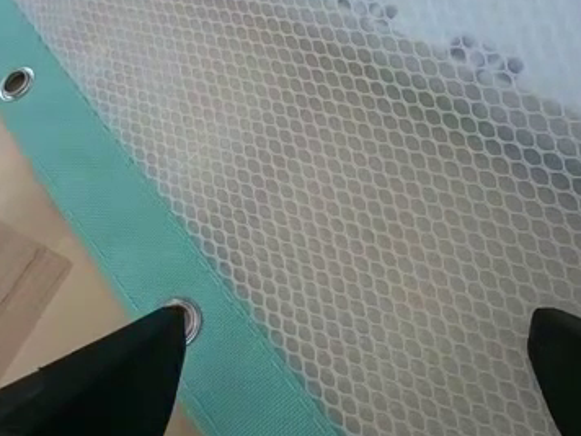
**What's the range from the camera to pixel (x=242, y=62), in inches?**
Pixel (x=242, y=62) sits about 7.0 in away.

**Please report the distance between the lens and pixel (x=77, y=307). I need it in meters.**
The camera is 0.160 m from pixel (x=77, y=307).

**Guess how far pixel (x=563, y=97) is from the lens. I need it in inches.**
Roughly 5.8 in from the viewpoint.

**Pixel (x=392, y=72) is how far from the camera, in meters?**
The depth is 0.163 m.

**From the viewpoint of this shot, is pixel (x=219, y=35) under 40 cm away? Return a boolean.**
True

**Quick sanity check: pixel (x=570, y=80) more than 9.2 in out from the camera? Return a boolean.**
False

